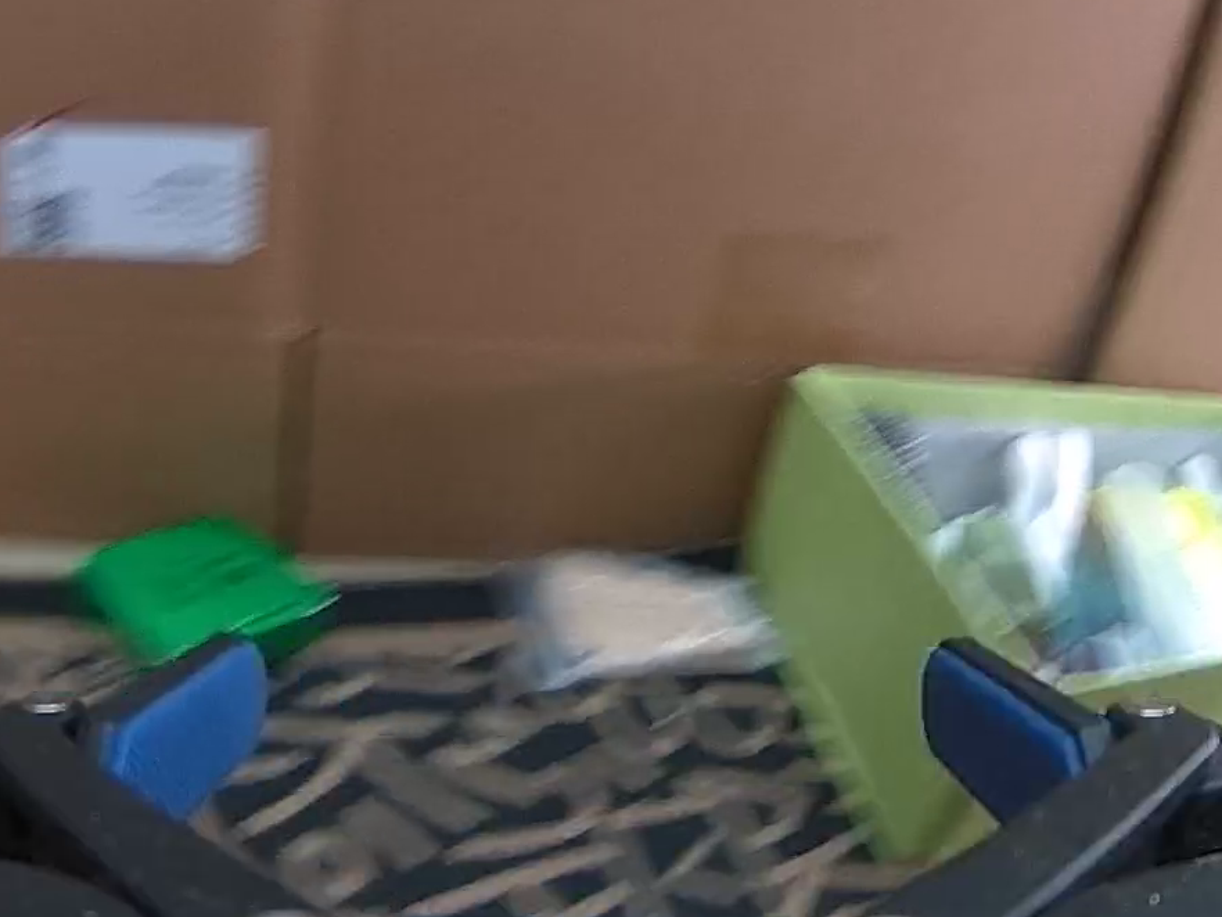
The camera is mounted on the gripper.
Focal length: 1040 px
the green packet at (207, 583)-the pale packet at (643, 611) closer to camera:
The green packet
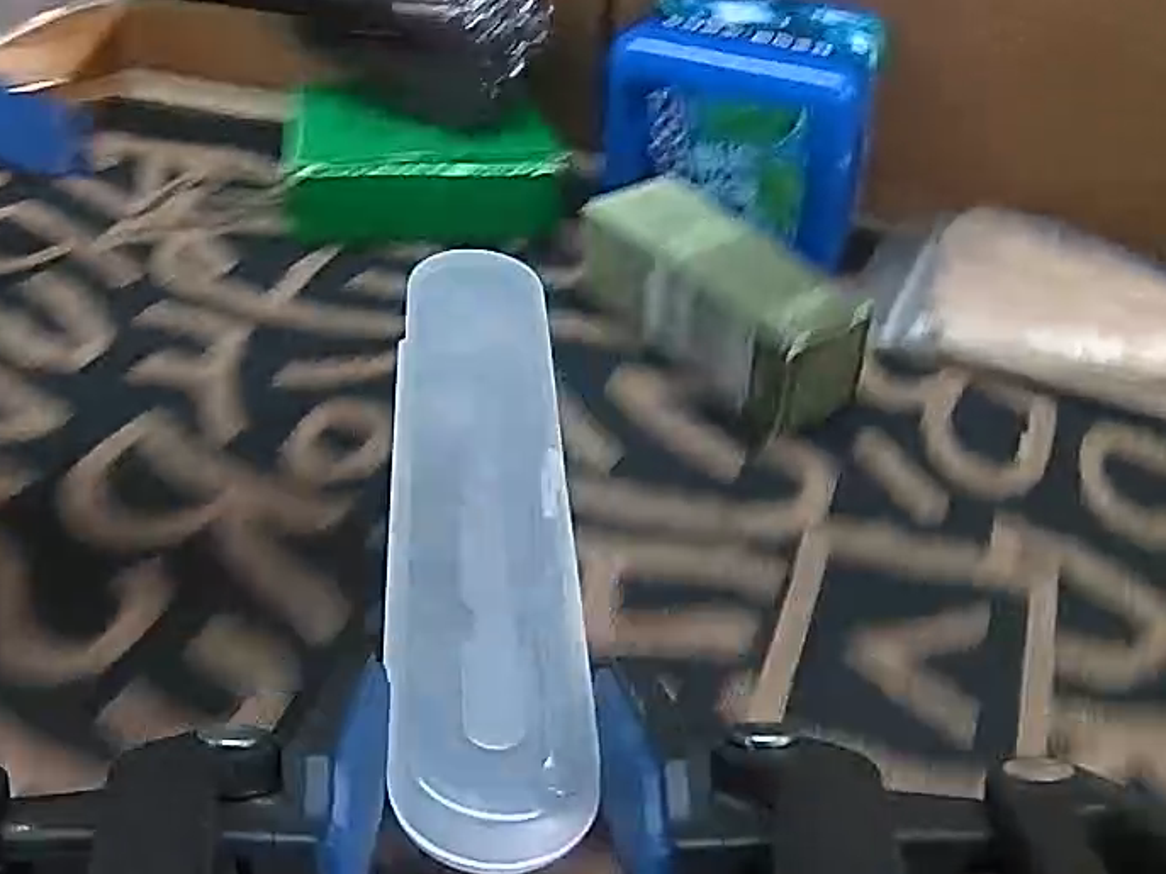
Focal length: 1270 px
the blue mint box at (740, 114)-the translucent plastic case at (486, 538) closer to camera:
The translucent plastic case
